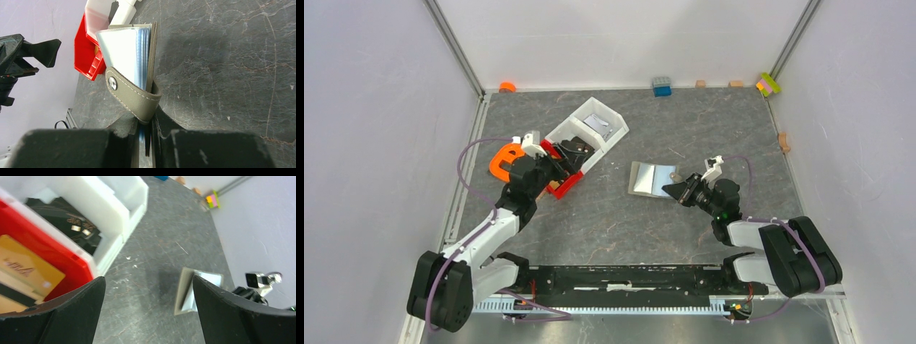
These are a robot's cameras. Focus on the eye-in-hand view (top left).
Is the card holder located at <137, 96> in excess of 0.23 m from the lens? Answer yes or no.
No.

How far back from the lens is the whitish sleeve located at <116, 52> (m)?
0.121 m.

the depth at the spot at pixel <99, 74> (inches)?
19.0 in.

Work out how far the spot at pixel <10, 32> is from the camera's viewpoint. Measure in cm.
62.0 cm.

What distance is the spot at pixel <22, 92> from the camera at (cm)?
67.4 cm.

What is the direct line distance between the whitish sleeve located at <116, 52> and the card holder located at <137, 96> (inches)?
1.9 in.

